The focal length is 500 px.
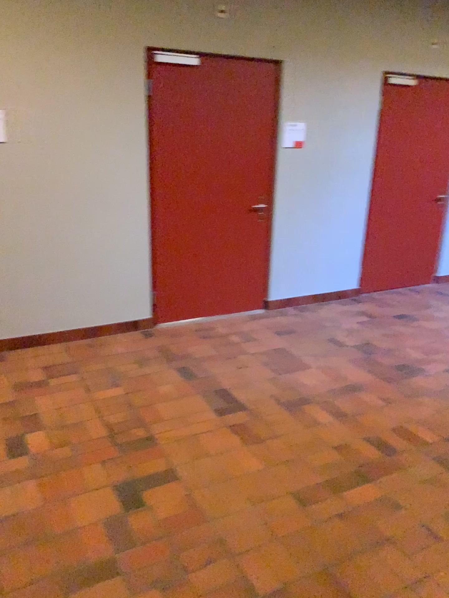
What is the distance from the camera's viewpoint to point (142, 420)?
9.32 ft

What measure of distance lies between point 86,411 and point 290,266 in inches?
100

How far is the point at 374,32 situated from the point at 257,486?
3.89 meters

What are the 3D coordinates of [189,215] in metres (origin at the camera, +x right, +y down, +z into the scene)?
(-0.29, -0.66, 4.21)

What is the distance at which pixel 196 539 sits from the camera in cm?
202

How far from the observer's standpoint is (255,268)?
4.63m

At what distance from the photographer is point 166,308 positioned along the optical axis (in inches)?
172

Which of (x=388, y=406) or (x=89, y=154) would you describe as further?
(x=89, y=154)

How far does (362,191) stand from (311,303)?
1.18 metres

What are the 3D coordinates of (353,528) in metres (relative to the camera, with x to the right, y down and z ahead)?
(0.54, 0.99, 2.08)

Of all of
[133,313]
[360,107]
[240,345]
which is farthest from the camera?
[360,107]

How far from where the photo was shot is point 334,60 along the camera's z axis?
430 centimetres

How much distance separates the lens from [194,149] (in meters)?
4.06

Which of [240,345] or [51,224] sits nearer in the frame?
[51,224]

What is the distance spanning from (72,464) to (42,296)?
169 cm

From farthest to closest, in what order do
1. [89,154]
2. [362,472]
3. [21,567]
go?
[89,154] > [362,472] > [21,567]

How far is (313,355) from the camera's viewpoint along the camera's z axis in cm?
376

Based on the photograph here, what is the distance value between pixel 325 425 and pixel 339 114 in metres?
2.92

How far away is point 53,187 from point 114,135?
591mm

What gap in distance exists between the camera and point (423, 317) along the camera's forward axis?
4.60m

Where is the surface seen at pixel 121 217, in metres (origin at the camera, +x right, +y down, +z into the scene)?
(-0.80, -0.59, 3.90)

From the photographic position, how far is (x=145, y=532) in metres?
2.04
